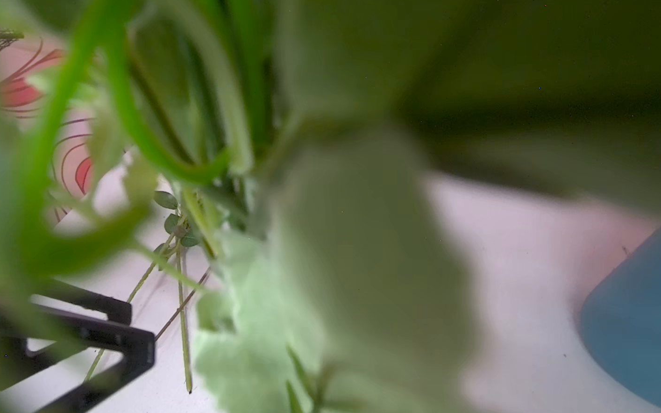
pixel (637, 299) or pixel (562, 261) farther away - pixel (562, 261)
farthest of pixel (534, 394) and pixel (550, 230) - pixel (550, 230)
pixel (550, 230) to pixel (637, 299) dist - 14 cm
